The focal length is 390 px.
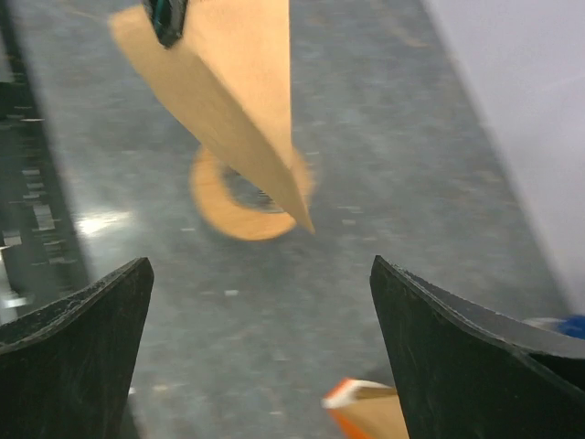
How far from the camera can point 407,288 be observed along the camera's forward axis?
11.5 centimetres

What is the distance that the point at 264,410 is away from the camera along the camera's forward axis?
1.569 ft

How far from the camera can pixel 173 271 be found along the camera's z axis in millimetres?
482

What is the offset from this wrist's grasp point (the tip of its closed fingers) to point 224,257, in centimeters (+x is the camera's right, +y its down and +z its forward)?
(-7.7, 3.1, 35.8)

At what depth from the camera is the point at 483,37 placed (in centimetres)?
73.0

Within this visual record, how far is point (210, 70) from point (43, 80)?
44.1 centimetres

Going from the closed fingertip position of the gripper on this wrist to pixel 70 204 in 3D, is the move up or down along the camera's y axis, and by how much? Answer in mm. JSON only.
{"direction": "up", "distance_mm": 36}

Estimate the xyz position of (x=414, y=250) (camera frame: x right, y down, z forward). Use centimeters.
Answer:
(18.1, 4.6, 60.2)

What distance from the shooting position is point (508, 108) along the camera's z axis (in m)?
0.726

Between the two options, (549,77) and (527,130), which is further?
(527,130)

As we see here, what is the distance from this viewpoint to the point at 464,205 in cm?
65.4

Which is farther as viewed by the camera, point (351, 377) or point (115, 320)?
point (351, 377)

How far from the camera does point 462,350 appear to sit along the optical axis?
8.4 centimetres

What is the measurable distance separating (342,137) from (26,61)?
445 millimetres

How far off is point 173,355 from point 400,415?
27.4 centimetres

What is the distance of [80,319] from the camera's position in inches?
3.46

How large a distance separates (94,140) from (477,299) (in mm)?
595

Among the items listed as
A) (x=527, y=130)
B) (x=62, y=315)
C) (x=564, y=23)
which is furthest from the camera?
(x=527, y=130)

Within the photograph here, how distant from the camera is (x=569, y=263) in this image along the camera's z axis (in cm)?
69.6

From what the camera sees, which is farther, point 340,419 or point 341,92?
point 341,92

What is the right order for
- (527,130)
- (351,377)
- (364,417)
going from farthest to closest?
(527,130)
(351,377)
(364,417)

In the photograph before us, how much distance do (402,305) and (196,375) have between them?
1.338 feet

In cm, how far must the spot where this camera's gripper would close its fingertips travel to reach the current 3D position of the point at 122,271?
4.9

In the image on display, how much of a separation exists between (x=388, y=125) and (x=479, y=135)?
0.590ft

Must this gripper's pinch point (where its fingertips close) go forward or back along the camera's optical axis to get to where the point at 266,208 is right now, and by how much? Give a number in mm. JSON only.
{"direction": "forward", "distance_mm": 239}

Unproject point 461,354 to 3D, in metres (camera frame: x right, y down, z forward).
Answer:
(0.035, 0.028, 0.084)

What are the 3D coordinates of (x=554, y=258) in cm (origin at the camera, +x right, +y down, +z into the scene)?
(43.9, 6.6, 68.8)
